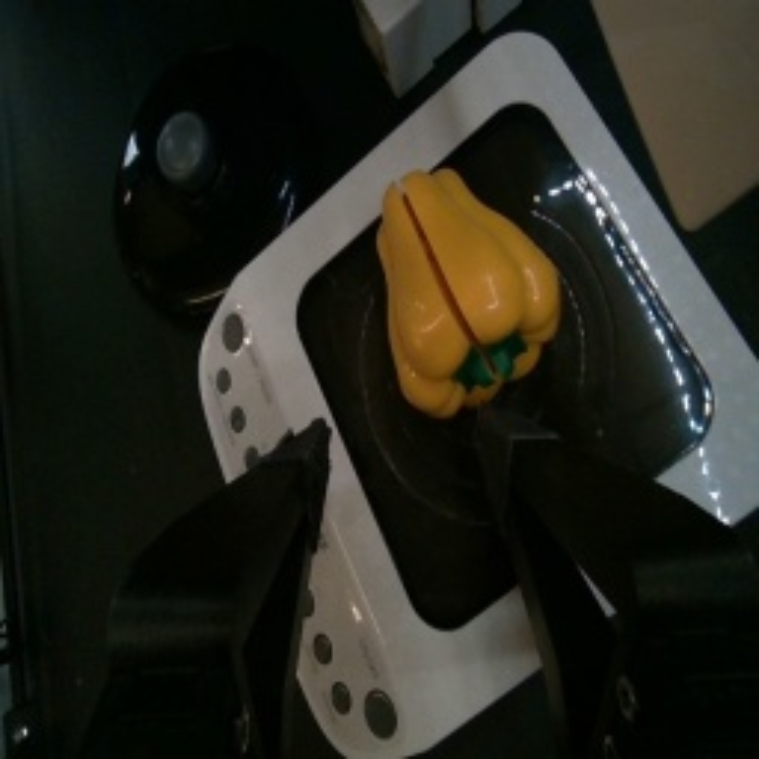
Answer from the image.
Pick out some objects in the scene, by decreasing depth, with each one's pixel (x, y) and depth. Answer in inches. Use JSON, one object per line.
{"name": "black pot lid", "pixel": [217, 161], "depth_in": 8.3}
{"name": "beige cutting board", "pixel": [689, 69], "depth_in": 7.5}
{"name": "white induction cooktop", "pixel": [375, 677], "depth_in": 6.5}
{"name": "yellow toy bell pepper", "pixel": [472, 303], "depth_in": 4.9}

